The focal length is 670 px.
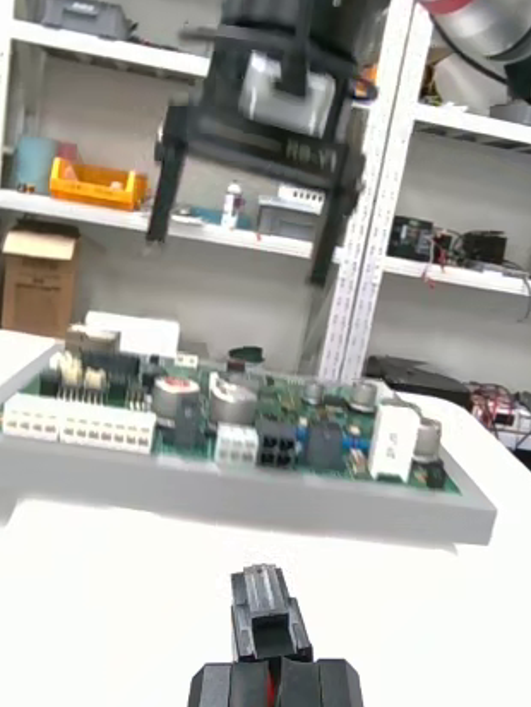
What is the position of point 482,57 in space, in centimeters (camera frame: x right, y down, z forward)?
(17.3, -23.6, 53.4)

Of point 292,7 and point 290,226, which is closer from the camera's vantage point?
point 292,7

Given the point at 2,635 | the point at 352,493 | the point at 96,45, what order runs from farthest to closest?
1. the point at 96,45
2. the point at 2,635
3. the point at 352,493

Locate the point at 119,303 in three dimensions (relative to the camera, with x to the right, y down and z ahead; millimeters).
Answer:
(-605, -204, 2823)

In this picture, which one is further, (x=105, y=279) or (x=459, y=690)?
(x=105, y=279)

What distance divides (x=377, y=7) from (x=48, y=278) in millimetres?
2302

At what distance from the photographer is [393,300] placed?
2.976m

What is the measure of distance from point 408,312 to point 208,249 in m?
0.930

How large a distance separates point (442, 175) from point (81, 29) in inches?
62.67

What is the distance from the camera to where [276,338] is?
2886 mm

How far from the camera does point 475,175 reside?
9.863 feet

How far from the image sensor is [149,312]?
2.838 meters

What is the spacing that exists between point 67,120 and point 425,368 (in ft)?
6.080

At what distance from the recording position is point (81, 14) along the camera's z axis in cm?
237.0

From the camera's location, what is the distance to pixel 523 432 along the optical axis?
2.846 meters

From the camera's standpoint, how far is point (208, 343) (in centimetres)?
287.8

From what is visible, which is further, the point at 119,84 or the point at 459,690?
the point at 119,84

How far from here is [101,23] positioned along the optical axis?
7.808ft

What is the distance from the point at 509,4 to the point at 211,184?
2.383 m

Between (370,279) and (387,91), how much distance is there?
65.6cm

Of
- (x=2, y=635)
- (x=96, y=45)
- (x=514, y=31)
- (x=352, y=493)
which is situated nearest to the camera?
(x=352, y=493)

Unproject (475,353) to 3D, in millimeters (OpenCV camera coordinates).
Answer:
(965, 1, 3058)

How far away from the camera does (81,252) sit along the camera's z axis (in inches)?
107.84
